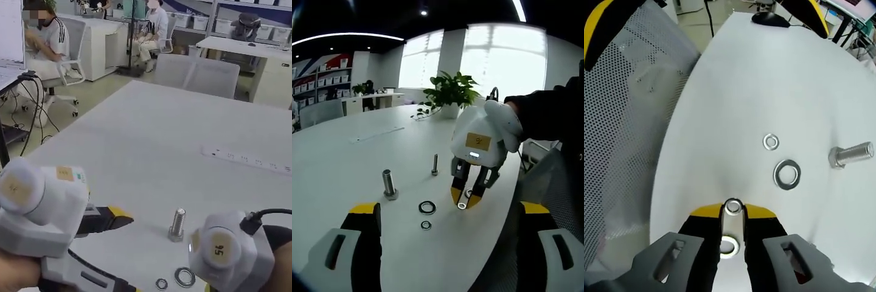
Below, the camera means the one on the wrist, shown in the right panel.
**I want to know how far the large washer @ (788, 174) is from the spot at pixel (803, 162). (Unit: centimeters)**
2.7 centimeters.

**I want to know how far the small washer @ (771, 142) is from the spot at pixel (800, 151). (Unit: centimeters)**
4.1 centimeters.

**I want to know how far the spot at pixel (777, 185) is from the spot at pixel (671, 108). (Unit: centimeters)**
16.8 centimeters.

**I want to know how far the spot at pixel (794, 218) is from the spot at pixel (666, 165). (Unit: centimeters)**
16.7 centimeters.

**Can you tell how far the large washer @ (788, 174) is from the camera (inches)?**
5.4 inches.

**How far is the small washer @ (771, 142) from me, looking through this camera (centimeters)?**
14.5 centimeters.

